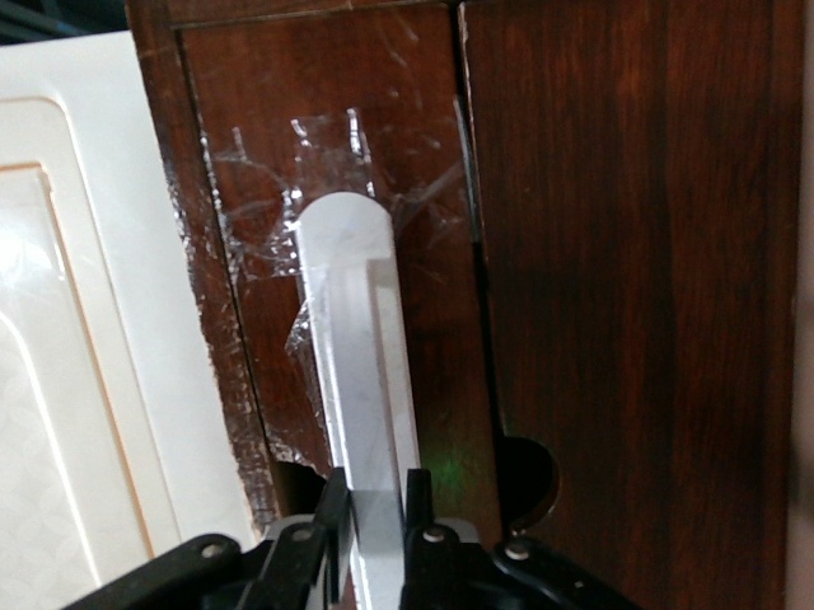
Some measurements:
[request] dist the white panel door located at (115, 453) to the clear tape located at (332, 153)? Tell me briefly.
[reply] Somewhere around 13.4 centimetres.
